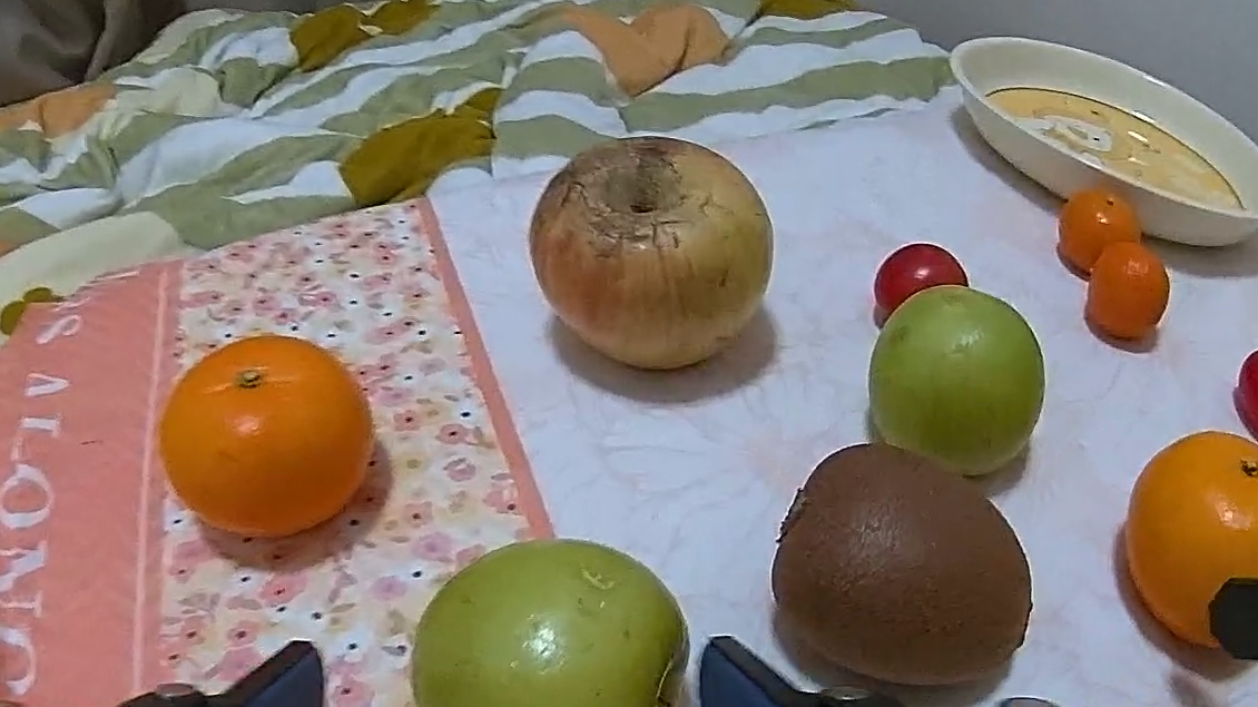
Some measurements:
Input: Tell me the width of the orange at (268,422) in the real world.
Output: 5.6 centimetres
